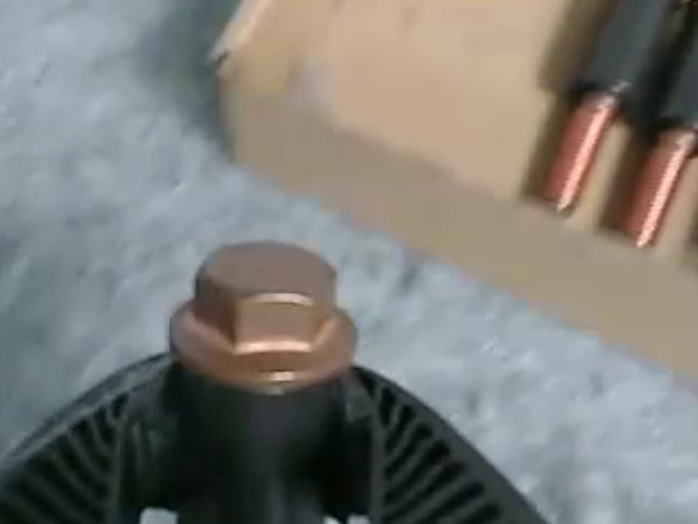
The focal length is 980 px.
- depth at the point at (335,196): 23 centimetres.
- depth reading for the bolt located at (264,316): 10 centimetres.
- Euclidean the point at (88,331)–the bolt located at (264,316): 13 centimetres.
- distance between the point at (11,38) and the point at (583,11): 15 centimetres.
- line length the point at (364,390) to the point at (251,470): 2 centimetres.
- depth at the point at (251,470): 11 centimetres.
- 3D dist the point at (399,488) to the point at (335,196): 13 centimetres.
- measured depth of the point at (399,488): 10 centimetres.
